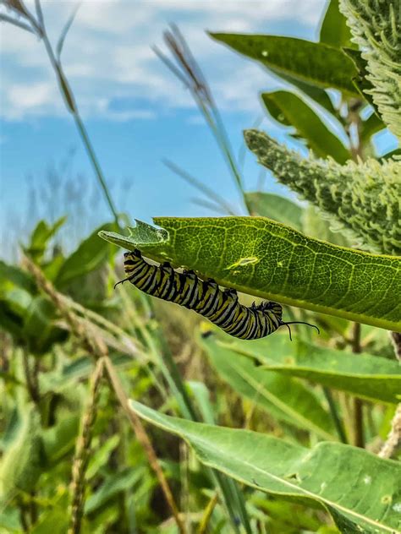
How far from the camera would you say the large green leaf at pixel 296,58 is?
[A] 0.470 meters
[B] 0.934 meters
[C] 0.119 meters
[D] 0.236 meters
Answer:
[A]
